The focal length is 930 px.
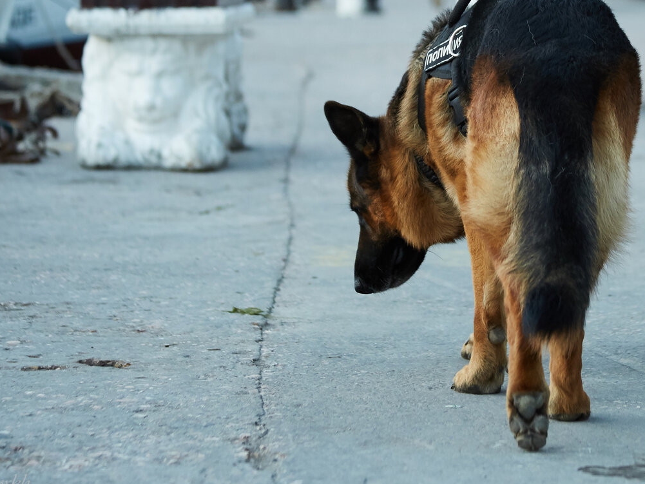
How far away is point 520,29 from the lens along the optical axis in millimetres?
2366

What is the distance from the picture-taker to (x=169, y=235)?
452 centimetres

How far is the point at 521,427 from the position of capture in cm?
224

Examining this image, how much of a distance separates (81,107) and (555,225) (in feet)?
15.4

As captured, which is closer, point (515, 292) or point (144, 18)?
point (515, 292)

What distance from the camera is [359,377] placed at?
9.19 feet

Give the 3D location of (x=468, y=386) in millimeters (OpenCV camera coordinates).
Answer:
(421, 418, 2691)

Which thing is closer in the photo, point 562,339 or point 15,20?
point 562,339

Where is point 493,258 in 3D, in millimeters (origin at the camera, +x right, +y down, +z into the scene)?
(432, 41, 2338)

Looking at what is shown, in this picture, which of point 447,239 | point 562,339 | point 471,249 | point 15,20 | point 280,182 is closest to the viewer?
point 562,339

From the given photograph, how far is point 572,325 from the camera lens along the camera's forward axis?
6.79ft

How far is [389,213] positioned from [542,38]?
93 centimetres

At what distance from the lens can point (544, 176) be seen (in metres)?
2.19

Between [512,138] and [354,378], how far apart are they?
92 cm

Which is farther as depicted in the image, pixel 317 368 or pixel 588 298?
pixel 317 368

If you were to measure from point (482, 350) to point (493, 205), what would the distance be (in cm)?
54

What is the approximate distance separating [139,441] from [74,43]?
9.81 m

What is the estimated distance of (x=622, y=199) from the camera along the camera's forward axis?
7.57 feet

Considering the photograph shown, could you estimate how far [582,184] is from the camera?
218 centimetres

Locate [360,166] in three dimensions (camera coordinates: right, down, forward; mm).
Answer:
(129, -255, 3140)

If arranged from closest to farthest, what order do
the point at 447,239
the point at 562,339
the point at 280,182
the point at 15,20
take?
the point at 562,339 → the point at 447,239 → the point at 280,182 → the point at 15,20

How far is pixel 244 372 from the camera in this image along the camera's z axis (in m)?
2.80

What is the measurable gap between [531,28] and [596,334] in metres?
1.34
